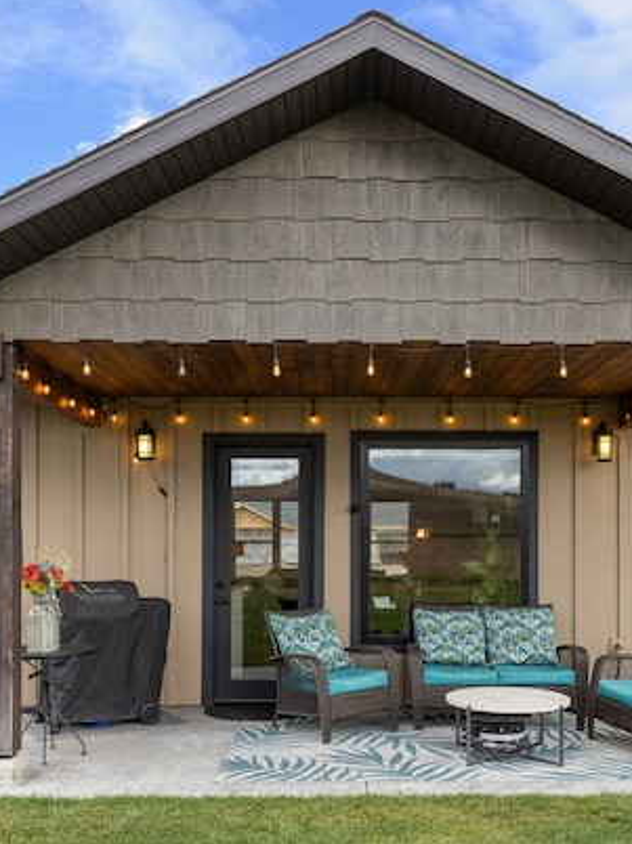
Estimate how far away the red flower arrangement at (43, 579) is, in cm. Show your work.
Edges: (20, 581), (73, 581)
Physical size ≈ 31.7 cm
Apparent size = 73 - 20 = 53 px
Focal length ≈ 930 px
Distance from the camera = focal length × physical size / apparent size = 930 × 31.7 / 53 = 556.2 cm
